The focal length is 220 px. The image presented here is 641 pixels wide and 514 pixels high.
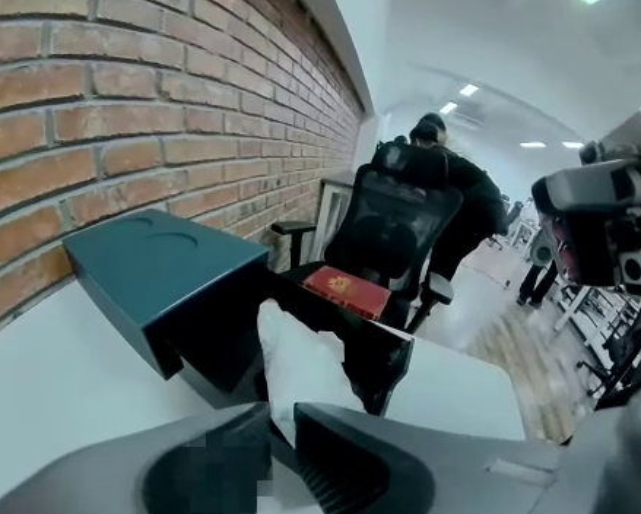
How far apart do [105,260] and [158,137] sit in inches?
10.49

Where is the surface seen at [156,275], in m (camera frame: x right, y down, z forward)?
(-0.137, 0.011, 0.155)

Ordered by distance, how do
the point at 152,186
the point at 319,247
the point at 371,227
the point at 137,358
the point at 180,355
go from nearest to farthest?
the point at 180,355 → the point at 137,358 → the point at 152,186 → the point at 371,227 → the point at 319,247

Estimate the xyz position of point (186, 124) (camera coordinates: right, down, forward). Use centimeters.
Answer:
(-24.3, -26.7, 35.7)

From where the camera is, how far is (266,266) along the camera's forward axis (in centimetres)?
23.7

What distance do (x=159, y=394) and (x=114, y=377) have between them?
0.165 feet

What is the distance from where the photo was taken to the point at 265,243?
857 mm

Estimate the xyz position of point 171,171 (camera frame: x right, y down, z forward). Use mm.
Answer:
(-270, -174, 355)

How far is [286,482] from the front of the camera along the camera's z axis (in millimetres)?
97

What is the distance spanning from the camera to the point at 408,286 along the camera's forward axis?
1.026 meters

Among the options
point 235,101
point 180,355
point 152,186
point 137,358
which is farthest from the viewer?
point 235,101

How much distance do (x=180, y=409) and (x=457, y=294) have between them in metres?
2.594

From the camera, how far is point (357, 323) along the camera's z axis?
19.7cm

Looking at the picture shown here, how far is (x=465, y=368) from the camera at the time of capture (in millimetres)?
225

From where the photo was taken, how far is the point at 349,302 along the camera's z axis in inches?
27.57

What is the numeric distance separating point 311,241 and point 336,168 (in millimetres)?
639

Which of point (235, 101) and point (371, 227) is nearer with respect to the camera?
point (235, 101)

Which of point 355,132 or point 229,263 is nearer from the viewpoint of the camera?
point 229,263

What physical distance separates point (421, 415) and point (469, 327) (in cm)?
200.5

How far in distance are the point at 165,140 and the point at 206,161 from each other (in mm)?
120

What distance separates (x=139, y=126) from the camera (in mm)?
263

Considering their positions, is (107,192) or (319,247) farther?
(319,247)

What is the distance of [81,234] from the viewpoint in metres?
0.194
